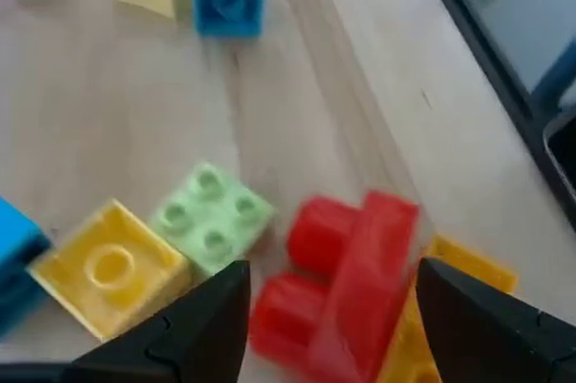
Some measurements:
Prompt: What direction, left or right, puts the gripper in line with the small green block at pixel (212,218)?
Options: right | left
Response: left

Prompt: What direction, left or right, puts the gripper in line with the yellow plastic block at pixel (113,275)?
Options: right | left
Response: left

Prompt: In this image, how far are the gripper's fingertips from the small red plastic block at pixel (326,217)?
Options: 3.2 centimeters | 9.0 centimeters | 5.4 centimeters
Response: 3.2 centimeters

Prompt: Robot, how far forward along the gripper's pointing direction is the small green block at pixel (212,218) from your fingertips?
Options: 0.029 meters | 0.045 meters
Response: 0.029 meters

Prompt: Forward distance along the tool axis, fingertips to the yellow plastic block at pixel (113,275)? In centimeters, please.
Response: 1.1 centimeters

